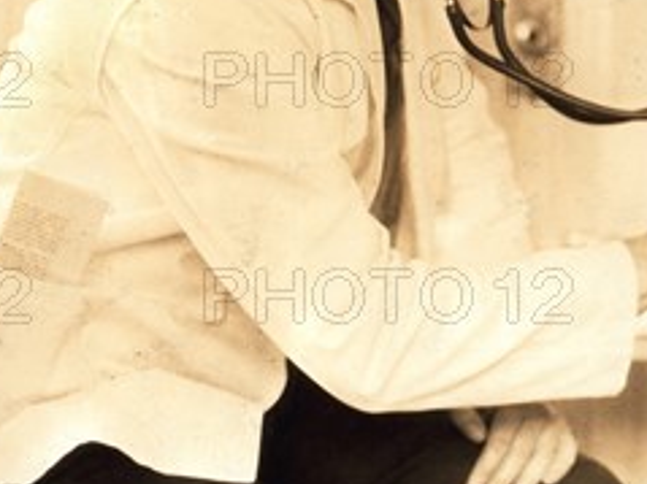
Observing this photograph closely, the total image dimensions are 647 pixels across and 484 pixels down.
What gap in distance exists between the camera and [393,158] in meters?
2.07

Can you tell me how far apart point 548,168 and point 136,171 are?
430 millimetres

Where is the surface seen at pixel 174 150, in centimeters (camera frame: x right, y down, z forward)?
(-15, -9, 198)

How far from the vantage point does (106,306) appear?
6.73 feet

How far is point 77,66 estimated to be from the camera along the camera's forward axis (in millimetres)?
2054

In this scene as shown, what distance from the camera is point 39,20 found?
2119mm

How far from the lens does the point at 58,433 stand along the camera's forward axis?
6.71 feet

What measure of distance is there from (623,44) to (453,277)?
31cm

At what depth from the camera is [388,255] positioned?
198 cm

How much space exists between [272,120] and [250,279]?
16cm

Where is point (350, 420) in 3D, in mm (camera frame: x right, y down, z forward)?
(28, 185, 2084)

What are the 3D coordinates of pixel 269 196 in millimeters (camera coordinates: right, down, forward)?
(-53, -45, 1976)

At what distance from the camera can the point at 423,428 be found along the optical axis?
2083 mm

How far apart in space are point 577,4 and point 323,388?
0.48 m

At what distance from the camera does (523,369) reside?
1.98 meters

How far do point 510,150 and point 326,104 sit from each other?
214 millimetres

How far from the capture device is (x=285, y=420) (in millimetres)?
2089

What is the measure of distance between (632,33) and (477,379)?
0.41 m
